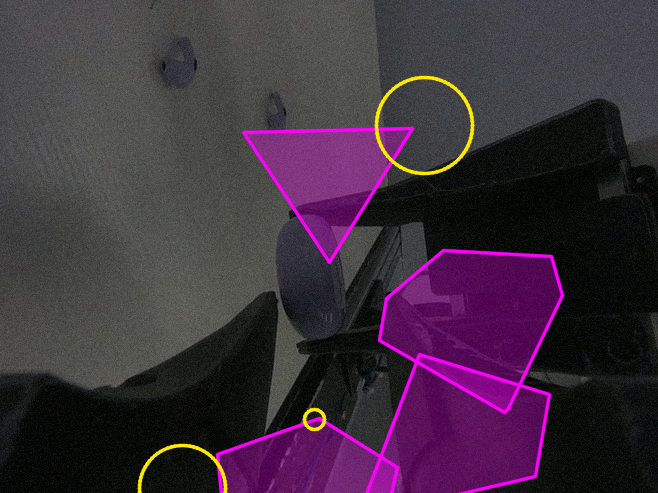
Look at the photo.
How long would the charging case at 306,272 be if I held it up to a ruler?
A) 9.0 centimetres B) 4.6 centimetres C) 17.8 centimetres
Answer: B
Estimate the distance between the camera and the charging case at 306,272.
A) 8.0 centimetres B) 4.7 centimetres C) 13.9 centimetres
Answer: C
